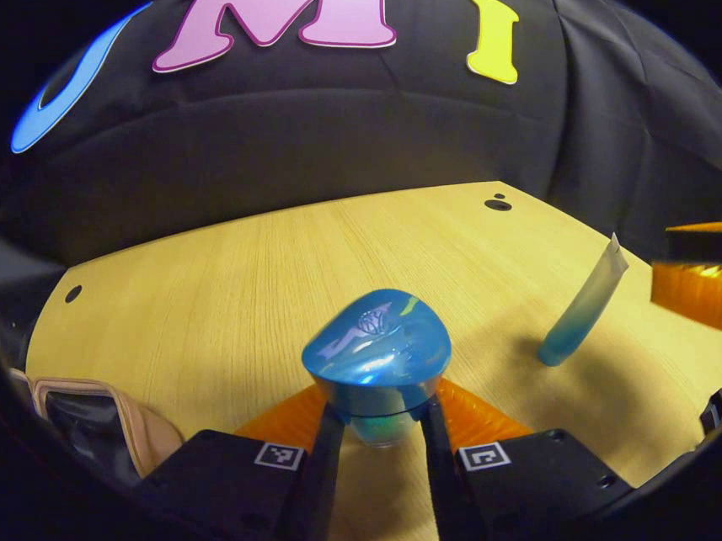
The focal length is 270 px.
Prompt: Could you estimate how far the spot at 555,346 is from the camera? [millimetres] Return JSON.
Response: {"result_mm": 176}

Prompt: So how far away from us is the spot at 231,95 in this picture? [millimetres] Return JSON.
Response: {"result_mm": 274}

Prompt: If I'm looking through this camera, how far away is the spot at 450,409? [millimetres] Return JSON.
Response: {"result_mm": 101}

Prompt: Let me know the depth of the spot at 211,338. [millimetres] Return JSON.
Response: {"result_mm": 239}

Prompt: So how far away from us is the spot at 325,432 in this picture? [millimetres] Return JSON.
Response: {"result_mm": 86}

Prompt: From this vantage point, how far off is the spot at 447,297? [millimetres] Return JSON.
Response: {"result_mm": 278}

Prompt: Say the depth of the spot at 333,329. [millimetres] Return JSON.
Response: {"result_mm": 90}

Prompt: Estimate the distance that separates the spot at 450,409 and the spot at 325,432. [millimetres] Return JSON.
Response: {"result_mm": 55}

